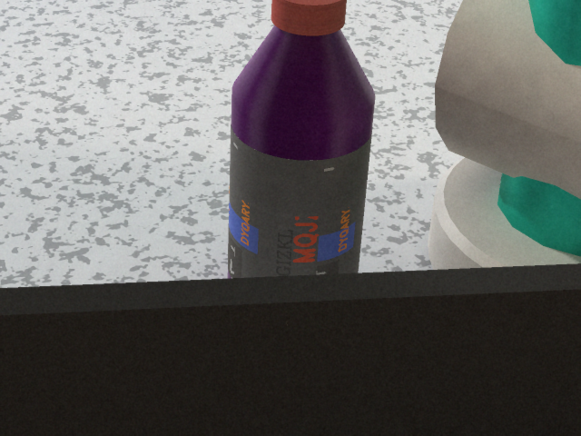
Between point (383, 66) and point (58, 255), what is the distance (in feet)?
0.91

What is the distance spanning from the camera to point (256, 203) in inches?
19.74

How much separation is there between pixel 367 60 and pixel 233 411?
1.631 feet

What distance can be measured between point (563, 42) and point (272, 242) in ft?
0.48

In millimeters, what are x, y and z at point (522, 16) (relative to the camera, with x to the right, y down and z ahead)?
(97, -84, 498)

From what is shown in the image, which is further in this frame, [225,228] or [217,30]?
[217,30]

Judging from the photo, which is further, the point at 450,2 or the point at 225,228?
the point at 450,2

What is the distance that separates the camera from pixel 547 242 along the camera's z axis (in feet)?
1.76

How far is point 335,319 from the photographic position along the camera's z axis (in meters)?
0.28

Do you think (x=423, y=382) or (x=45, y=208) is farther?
(x=45, y=208)

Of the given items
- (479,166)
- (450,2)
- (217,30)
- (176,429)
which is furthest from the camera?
(450,2)

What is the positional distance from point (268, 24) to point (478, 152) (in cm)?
30.0

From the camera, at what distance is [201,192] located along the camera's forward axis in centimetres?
62.5

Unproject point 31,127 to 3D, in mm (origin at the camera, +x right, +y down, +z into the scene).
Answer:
(-147, -51, 672)

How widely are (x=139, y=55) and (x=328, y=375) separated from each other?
0.49 m

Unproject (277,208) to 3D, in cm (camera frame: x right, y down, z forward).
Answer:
(-0.6, -0.4, 49.8)

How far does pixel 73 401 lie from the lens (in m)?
0.28

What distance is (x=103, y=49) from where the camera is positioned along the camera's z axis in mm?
758

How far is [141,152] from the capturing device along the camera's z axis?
65.6 centimetres

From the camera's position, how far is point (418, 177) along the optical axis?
648 millimetres

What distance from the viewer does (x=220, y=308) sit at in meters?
0.27

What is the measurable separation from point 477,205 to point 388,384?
0.28 meters

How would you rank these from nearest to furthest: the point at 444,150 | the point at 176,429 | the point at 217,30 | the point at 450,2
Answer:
the point at 176,429 < the point at 444,150 < the point at 217,30 < the point at 450,2
